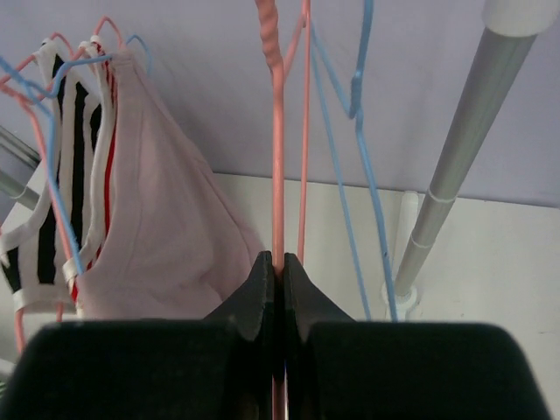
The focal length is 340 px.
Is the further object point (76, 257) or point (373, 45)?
point (373, 45)

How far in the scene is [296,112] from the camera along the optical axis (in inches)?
20.25

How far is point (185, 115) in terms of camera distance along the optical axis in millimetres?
577

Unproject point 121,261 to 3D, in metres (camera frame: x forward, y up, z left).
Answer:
(0.268, -0.037, 0.128)

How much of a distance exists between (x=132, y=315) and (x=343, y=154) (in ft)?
1.424

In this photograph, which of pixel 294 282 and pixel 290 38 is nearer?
pixel 294 282

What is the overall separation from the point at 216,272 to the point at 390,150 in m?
0.339

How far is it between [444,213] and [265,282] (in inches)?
8.54

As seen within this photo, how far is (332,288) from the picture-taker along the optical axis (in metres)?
0.588

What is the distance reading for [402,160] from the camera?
569 mm

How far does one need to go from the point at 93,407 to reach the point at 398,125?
1.719 feet

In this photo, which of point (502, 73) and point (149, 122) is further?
point (149, 122)

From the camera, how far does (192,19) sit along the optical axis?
40.4cm

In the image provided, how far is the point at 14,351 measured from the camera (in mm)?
615

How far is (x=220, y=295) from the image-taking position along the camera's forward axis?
53.3cm

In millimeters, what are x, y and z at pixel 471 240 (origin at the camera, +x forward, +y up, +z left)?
(591, -46, -326)

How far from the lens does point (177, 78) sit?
49.7 cm
